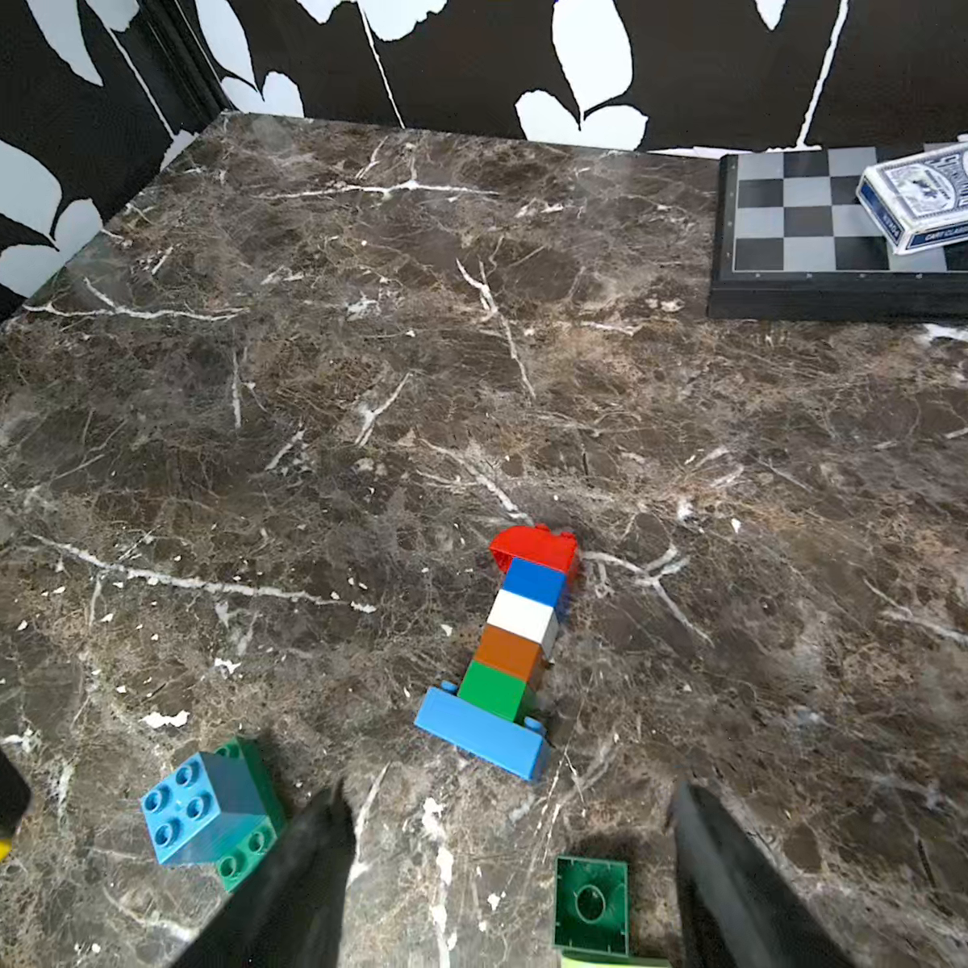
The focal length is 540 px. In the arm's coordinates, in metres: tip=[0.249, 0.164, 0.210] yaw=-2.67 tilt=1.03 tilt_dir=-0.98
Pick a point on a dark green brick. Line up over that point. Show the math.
Dark green brick: pixel (590, 905)
Where the gripper would land: (584, 842)
Gap right in the picture ≈ 0.003 m
Gap up in the picture ≈ -0.023 m
Picture right, in the arm's axes = (cos(yaw), sin(yaw)) = (cos(-2.67), sin(-2.67)) = (-0.891, -0.454)
Picture up, in the arm's axes = (-sin(yaw), cos(yaw)) = (0.454, -0.891)
Move = gap right × picture right + gap up × picture up = 0.003 × (-0.891, -0.454) + (-0.023) × (0.454, -0.891) = (-0.013, 0.019) m
Target = tip + move = (0.249, 0.164) + (-0.013, 0.019) = (0.236, 0.183) m
Distance to move = √((-0.013)² + 0.019²) = 0.023 m
Lined up already (within 0.02 m)? 0.023 ≥ 0.02, so no
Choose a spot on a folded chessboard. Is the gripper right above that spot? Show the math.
Folded chessboard: pixel (792, 227)
Where the gripper would land: (584, 842)
Gap right in the picture ≈ 0.175 m
Gap up in the picture ≈ 0.355 m
Picture right, in the arm's axes = (cos(yaw), sin(yaw)) = (cos(-2.67), sin(-2.67)) = (-0.891, -0.454)
Picture up, in the arm's axes = (-sin(yaw), cos(yaw)) = (0.454, -0.891)
Move = gap right × picture right + gap up × picture up = 0.175 × (-0.891, -0.454) + 0.355 × (0.454, -0.891) = (0.005, -0.396) m
Target = tip + move = (0.249, 0.164) + (0.005, -0.396) = (0.254, -0.232) m
Distance to move = √(0.005² + (-0.396)²) = 0.396 m
Lined up (within 0.02 m)? 0.396 ≥ 0.02, so no
